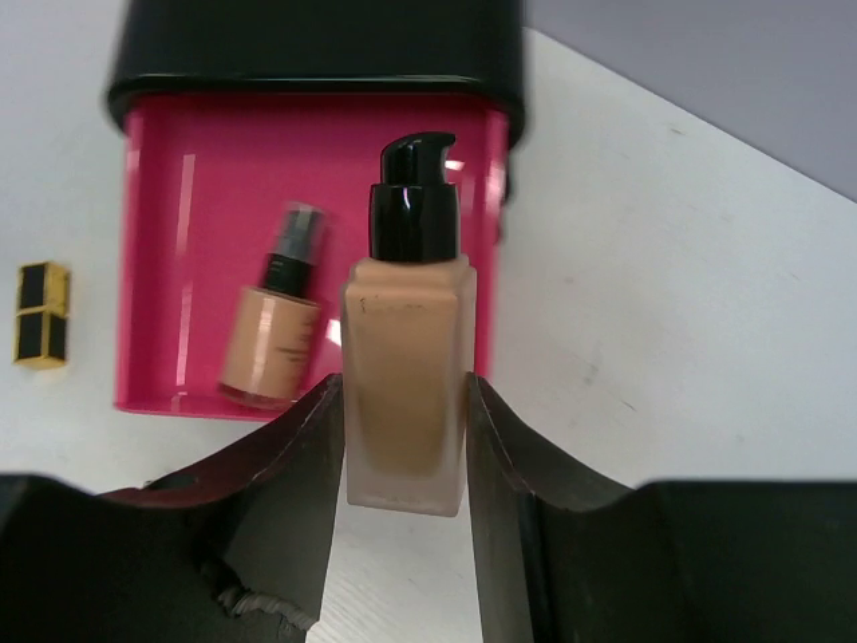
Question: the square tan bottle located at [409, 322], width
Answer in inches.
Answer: 1.3 inches

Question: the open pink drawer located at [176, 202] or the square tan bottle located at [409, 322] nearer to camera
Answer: the square tan bottle

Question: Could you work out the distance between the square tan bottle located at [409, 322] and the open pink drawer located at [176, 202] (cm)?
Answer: 18.6 centimeters

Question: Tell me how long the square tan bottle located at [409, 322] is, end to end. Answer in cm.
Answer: 10.1 centimeters

